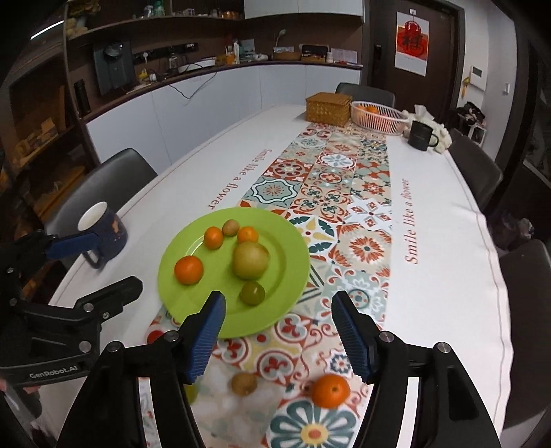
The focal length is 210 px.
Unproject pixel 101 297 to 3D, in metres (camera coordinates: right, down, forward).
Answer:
(-0.105, 0.036, 0.089)

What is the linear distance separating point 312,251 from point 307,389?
197 mm

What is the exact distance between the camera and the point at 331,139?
0.613m

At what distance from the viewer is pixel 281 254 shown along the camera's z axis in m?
0.304

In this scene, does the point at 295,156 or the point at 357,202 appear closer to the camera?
the point at 357,202

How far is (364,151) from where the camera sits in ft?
1.834

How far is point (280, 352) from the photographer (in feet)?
0.725

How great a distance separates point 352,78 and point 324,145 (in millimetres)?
1334

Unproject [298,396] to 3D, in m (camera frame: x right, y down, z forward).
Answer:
(0.021, 0.173, 0.184)

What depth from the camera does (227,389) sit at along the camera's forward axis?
0.189 meters

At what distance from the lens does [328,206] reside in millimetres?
387

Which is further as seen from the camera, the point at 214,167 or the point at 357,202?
the point at 214,167

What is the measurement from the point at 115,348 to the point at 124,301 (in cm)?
5.7

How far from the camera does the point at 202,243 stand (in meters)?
0.328

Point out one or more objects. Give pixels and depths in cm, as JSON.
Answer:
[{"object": "brown fruit", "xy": [243, 384], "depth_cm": 17.6}]

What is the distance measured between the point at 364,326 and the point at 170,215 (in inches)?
16.12

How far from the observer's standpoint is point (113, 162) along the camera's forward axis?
0.431 m

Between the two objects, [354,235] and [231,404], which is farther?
[354,235]
